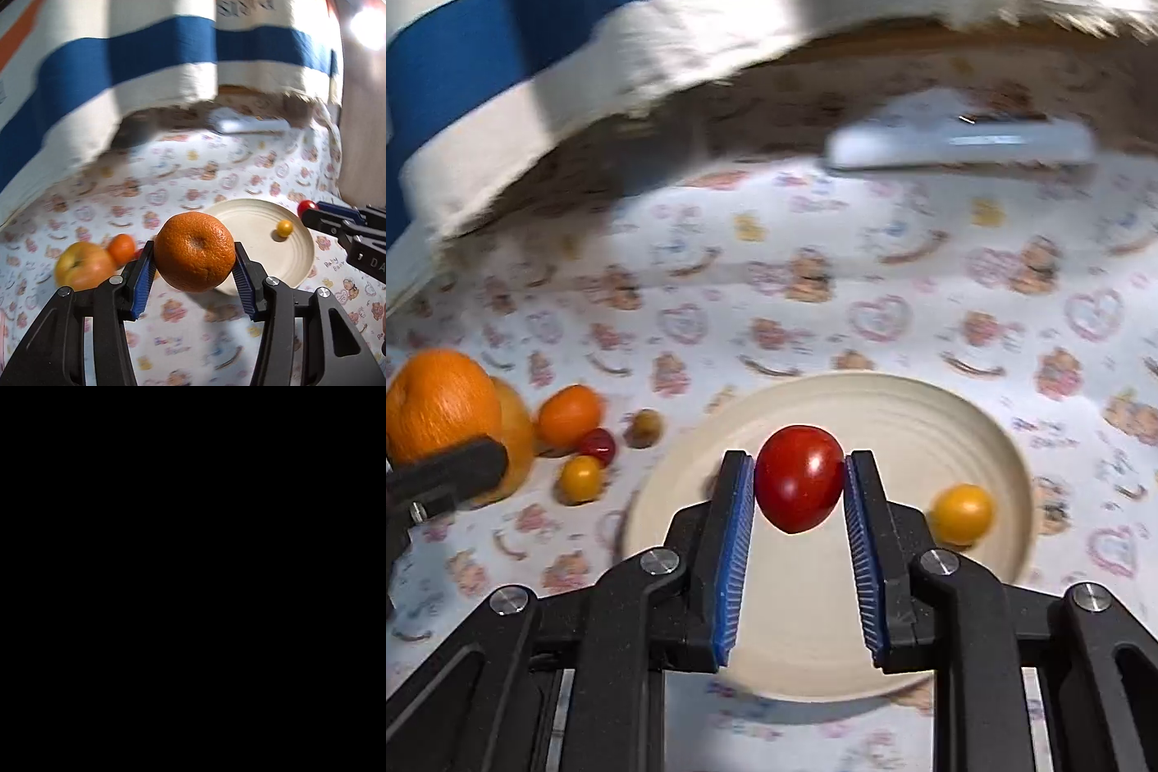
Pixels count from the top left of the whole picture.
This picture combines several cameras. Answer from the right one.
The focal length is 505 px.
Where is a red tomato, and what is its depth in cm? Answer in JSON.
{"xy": [800, 479], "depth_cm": 11.5}
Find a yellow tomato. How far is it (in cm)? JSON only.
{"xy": [962, 511], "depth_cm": 20.1}
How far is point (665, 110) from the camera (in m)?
0.280
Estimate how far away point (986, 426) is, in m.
0.246
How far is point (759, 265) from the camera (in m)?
0.294
